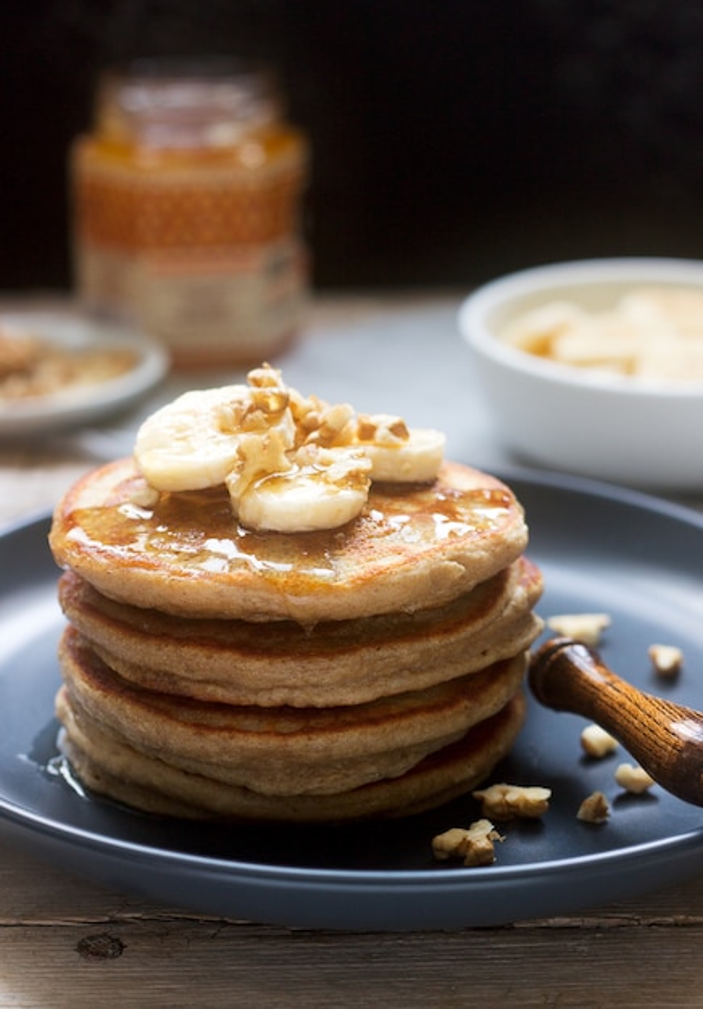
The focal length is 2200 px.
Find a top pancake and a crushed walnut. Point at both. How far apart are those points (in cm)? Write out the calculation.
Top pancake: pixel (286, 566), depth ≈ 46.2 cm
Crushed walnut: pixel (513, 801), depth ≈ 47.6 cm
Offset in the image plane ≈ 7.1 cm
Depth offset = 47.6 − 46.2 = 1.4 cm
Distance = √(offset in the image plane² + depth offset²) = √(7.1² + 1.4²) = 7.2 cm
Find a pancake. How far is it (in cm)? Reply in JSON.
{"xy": [310, 650], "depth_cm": 46.5}
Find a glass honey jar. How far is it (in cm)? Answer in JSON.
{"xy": [194, 211], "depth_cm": 82.9}
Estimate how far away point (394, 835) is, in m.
0.474
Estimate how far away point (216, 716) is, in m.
0.470
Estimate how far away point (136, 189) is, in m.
0.827
